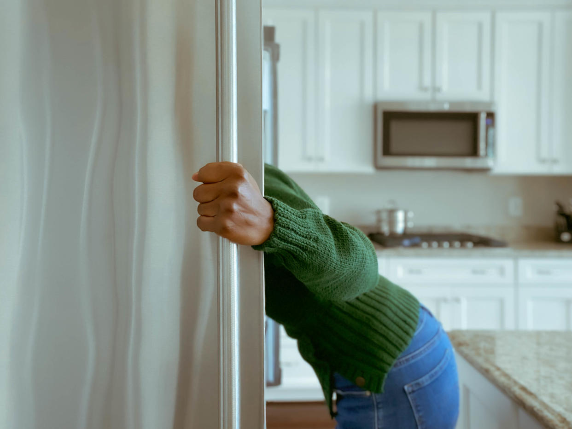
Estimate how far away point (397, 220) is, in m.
2.736
